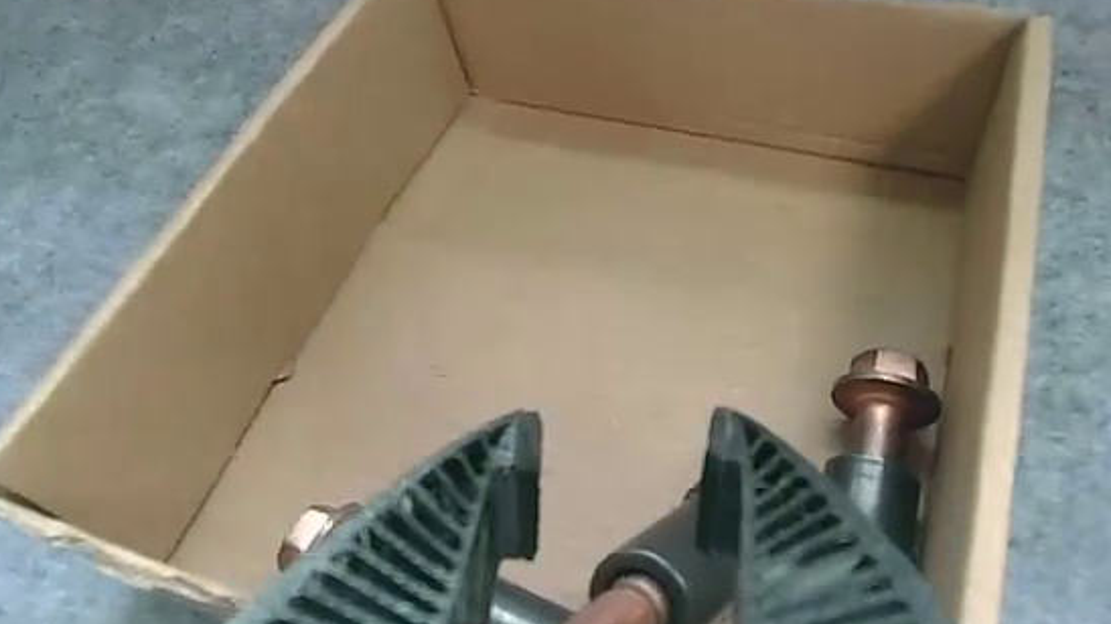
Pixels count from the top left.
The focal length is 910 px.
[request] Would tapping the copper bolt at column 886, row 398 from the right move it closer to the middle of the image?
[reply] Yes
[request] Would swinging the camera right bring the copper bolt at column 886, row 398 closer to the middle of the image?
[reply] Yes
